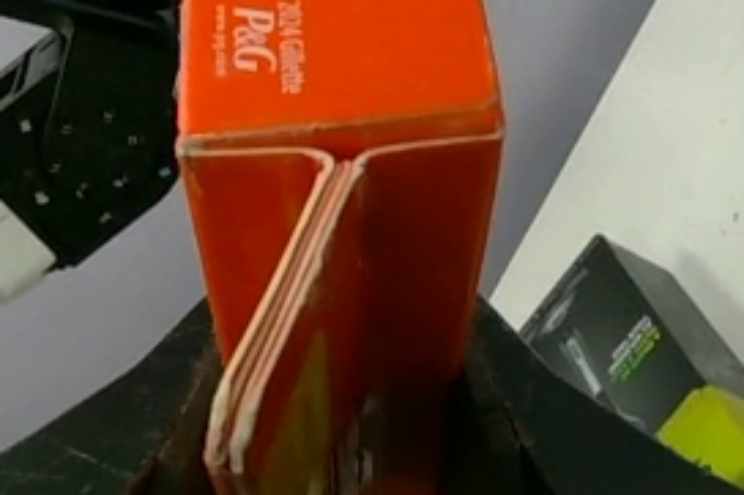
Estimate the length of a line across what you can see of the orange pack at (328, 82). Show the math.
Physical size ≈ 2.3 cm
Edges: (181, 82), (496, 82)
Size in the image = 496 − 181 = 315 px
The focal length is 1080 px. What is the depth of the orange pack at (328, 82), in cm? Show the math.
Distance = focal length × physical size / size in the image = 1080 × 2.3 / 315 = 7.9 cm
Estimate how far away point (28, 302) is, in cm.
71.8
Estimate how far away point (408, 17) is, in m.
0.08
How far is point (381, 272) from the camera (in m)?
0.09
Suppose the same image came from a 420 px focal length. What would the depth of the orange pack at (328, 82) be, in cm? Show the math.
Distance = focal length × physical size / size in the image = 420 × 2.3 / 315 = 3.1 cm
